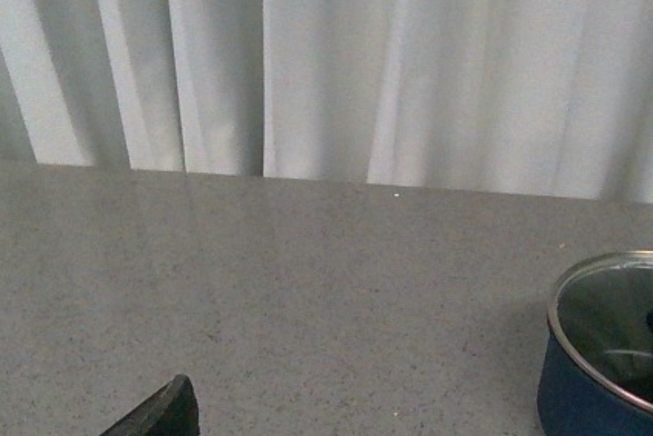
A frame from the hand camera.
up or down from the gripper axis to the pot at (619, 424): down
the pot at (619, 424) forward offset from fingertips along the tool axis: 17 cm
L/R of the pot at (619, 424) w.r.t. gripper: right
